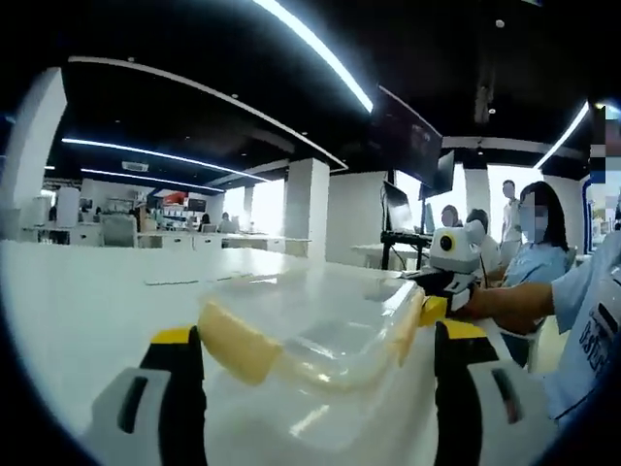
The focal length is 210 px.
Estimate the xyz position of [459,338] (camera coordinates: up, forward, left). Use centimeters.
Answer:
(-4.9, 6.9, -6.7)

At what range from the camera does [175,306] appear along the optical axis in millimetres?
247

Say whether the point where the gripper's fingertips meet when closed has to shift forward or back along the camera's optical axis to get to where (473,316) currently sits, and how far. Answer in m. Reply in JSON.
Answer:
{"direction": "forward", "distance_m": 0.121}

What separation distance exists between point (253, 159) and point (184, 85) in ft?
9.43

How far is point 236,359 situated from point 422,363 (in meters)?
0.18

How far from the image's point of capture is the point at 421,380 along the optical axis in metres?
0.13

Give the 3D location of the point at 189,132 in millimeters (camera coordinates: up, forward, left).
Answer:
(1985, 3128, 2499)

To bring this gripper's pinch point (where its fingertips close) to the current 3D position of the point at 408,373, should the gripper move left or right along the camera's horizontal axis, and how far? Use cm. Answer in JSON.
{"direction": "right", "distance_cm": 9.0}

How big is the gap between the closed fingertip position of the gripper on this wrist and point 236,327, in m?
0.05

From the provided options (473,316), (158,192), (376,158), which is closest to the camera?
(473,316)

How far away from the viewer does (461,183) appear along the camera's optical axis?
3.79 meters

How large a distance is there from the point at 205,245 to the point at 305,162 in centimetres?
313.3

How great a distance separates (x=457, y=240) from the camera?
23.3 cm

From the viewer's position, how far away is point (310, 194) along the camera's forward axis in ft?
14.49

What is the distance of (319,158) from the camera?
15.160ft

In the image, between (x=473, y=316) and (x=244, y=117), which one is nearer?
(x=473, y=316)

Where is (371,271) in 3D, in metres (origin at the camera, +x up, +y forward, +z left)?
(-0.138, 0.712, -0.198)

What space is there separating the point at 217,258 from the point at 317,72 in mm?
2613

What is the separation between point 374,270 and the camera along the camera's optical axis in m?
0.74

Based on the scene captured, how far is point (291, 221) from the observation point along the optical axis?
15.250 ft

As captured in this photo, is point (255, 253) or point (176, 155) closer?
point (255, 253)

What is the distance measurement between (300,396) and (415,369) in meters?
0.11

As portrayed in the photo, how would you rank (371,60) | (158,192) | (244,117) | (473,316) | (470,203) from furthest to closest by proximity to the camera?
1. (158,192)
2. (470,203)
3. (244,117)
4. (371,60)
5. (473,316)

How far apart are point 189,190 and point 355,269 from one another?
6.71m

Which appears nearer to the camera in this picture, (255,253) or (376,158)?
(376,158)

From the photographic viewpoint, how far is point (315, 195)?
4.51m

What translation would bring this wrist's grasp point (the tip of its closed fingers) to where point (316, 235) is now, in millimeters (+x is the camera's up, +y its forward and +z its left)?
(-3, 4396, -19)
